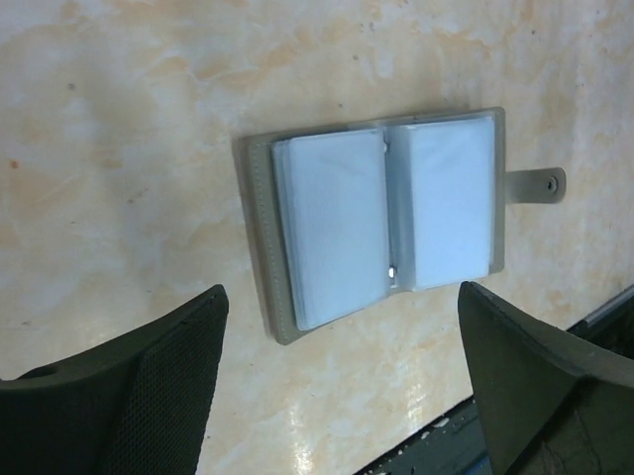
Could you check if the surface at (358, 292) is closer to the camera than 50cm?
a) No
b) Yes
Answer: b
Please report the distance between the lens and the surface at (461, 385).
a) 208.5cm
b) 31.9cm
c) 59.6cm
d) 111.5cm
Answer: b
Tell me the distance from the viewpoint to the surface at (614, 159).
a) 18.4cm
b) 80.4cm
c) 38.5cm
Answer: c
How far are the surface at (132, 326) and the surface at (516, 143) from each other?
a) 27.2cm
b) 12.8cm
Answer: a
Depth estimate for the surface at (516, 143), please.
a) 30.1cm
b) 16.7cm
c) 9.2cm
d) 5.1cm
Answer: a
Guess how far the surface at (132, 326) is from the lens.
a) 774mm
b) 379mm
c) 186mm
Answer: c
